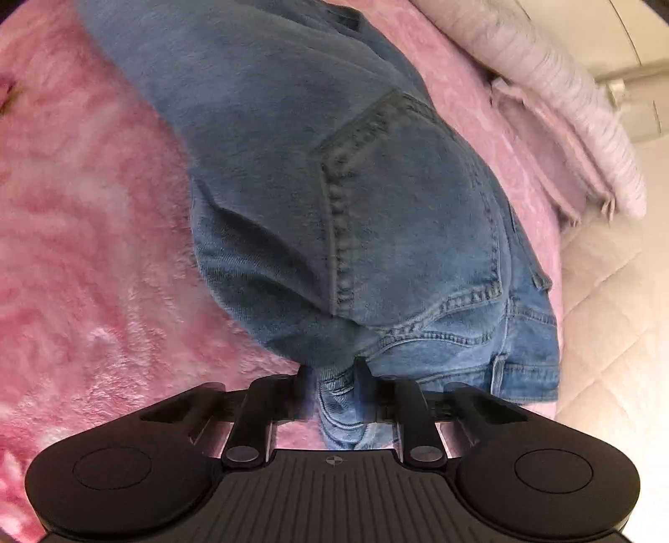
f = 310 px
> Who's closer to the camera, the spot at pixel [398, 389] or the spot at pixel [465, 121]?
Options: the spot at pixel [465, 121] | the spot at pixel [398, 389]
the spot at pixel [398, 389]
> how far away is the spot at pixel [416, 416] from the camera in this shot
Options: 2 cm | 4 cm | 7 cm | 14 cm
7 cm
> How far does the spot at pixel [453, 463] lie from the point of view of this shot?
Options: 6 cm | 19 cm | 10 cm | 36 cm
6 cm
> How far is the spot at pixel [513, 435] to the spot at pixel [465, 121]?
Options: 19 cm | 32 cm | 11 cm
32 cm
